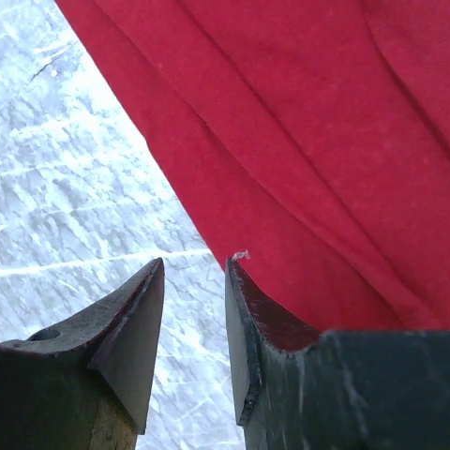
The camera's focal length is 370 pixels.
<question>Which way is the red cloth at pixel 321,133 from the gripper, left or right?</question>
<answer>right</answer>
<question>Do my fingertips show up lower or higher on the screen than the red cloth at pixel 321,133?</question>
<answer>lower</answer>
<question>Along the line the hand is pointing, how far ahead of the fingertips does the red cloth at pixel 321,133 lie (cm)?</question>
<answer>10 centimeters</answer>
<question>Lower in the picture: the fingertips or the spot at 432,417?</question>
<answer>the spot at 432,417</answer>
